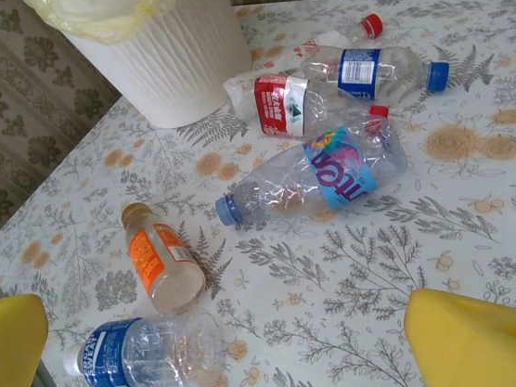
Does the width of the small orange-label bottle exceed 10 centimeters? Answer: No.
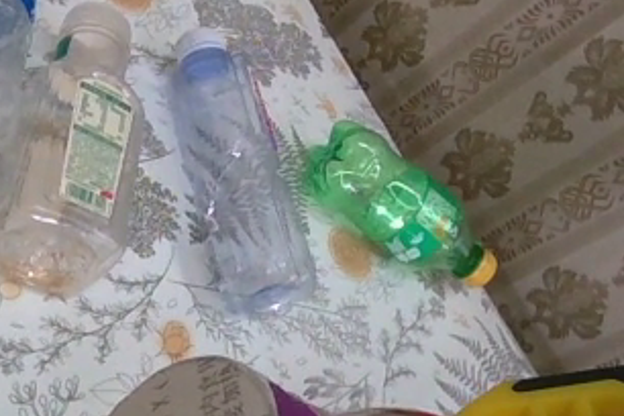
Does the width of the green bottle exceed 13 centimeters? Answer: No.
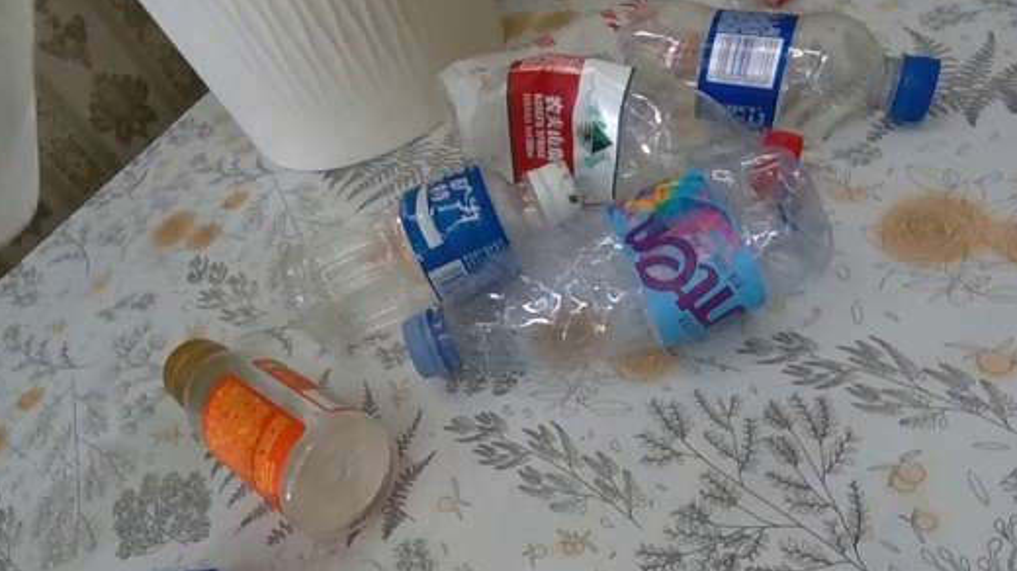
Does the width of the labelled bottle seen at <313, 454> exceed 7 centimeters? Answer: No.
